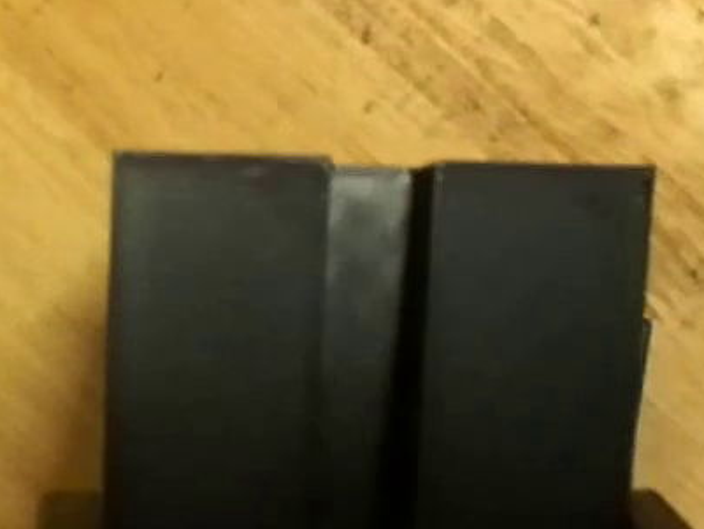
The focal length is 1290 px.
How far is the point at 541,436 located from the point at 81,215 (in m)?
0.09

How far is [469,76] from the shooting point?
228 millimetres

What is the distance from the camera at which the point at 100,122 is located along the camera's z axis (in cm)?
21.6

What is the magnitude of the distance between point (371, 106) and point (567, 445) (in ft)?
0.27

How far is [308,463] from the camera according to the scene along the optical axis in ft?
0.50

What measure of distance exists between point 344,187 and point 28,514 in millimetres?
85

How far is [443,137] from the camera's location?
226 millimetres

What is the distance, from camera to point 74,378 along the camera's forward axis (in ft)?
0.68

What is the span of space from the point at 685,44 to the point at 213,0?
0.262ft

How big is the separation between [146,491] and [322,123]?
0.303 ft

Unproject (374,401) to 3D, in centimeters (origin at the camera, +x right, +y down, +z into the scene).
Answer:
(0.3, 1.7, 15.8)

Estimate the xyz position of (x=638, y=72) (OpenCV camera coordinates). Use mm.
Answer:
(47, -32, 233)

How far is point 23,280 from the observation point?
0.21m

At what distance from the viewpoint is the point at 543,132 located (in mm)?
229

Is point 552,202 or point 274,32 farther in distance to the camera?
point 274,32

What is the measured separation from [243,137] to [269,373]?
0.08 m

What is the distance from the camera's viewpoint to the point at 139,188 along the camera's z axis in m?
0.15

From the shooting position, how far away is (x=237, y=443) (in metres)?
0.15

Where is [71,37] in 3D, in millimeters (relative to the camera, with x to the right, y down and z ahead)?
(-48, -39, 217)

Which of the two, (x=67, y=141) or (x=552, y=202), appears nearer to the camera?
(x=552, y=202)

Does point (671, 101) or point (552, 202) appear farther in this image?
point (671, 101)
